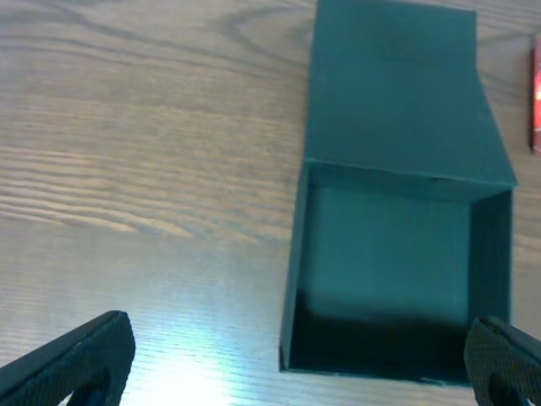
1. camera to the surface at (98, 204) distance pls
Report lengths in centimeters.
40.7 cm
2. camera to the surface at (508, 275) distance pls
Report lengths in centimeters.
31.0 cm
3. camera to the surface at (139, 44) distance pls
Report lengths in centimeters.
43.8 cm
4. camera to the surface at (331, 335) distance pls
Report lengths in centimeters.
37.9 cm
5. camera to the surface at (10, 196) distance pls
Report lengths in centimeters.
41.1 cm
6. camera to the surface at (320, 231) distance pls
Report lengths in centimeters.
39.7 cm
